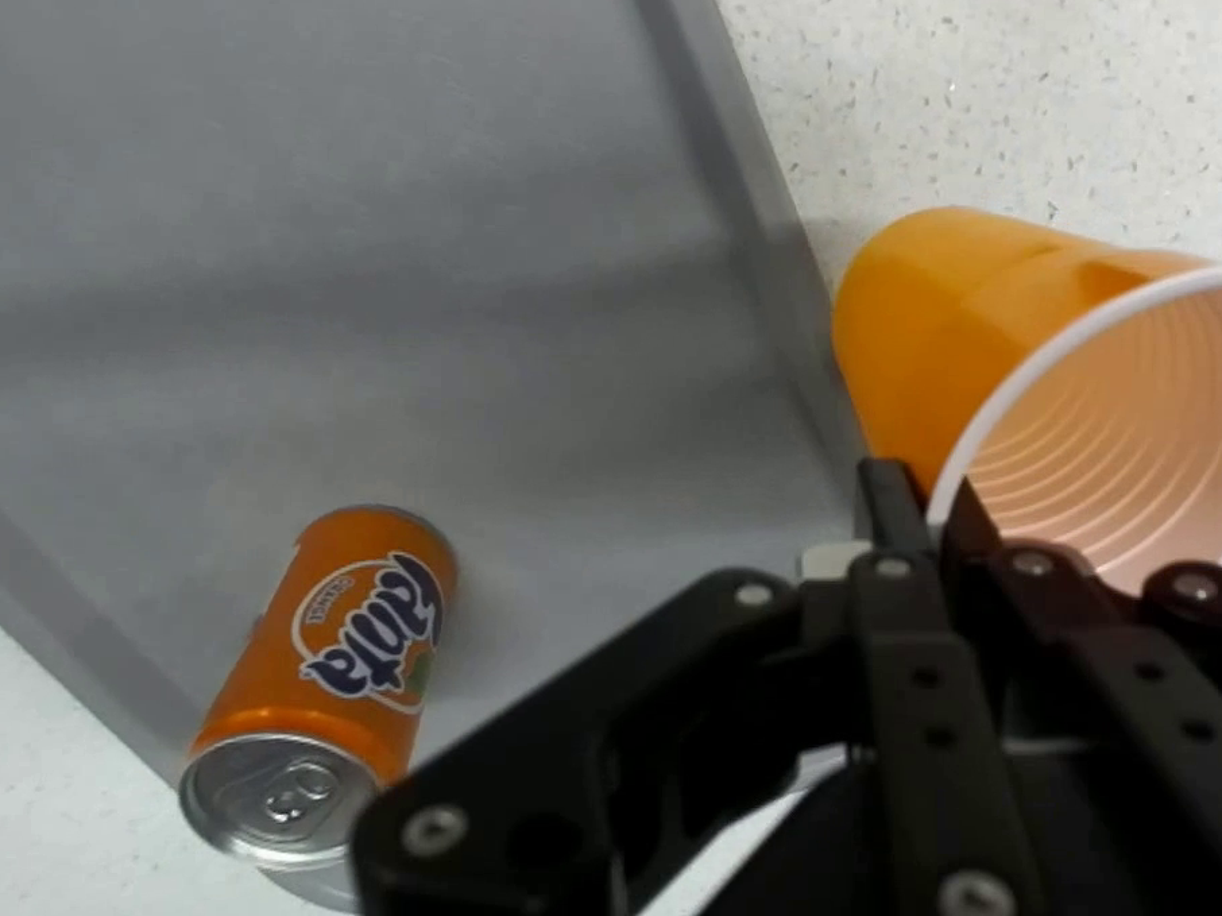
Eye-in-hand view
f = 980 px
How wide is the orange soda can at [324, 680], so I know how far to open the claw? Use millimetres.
55mm
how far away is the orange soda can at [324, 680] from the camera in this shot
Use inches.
10.6in
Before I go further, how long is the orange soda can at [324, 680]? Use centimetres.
11.5cm
